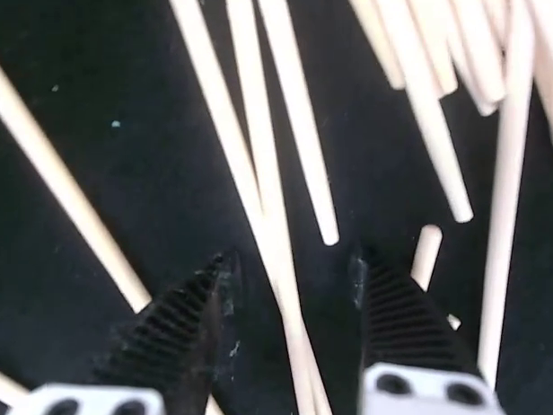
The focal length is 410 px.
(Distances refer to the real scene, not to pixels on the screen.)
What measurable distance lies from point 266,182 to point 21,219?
67 millimetres

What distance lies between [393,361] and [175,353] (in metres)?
0.045

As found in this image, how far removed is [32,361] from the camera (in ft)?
0.425

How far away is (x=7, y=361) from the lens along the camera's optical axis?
0.129 m

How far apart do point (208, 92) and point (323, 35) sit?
3.1 centimetres

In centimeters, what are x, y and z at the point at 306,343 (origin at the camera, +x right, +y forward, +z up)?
(1.0, 13.3, -4.4)

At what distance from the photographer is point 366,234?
0.120m

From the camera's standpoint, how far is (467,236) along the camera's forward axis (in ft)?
0.401

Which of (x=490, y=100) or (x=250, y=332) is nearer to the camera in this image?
(x=490, y=100)

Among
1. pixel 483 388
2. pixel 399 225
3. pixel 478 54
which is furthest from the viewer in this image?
pixel 399 225

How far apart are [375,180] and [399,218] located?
0.048ft

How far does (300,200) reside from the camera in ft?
0.373

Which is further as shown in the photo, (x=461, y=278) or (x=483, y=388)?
(x=461, y=278)

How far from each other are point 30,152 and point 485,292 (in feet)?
0.451

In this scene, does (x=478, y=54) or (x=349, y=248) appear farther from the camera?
(x=349, y=248)

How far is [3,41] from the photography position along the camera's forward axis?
0.092 metres

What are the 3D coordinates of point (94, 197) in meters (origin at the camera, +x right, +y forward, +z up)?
(-0.049, 0.109, 0.003)

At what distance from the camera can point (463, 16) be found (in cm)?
9.5

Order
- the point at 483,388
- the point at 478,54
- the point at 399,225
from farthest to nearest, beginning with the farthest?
the point at 399,225 → the point at 478,54 → the point at 483,388

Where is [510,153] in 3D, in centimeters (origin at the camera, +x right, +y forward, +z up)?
(6.3, 11.1, 1.5)

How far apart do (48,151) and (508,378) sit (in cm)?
16.6

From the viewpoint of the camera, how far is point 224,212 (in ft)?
0.372

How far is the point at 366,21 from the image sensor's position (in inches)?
3.73
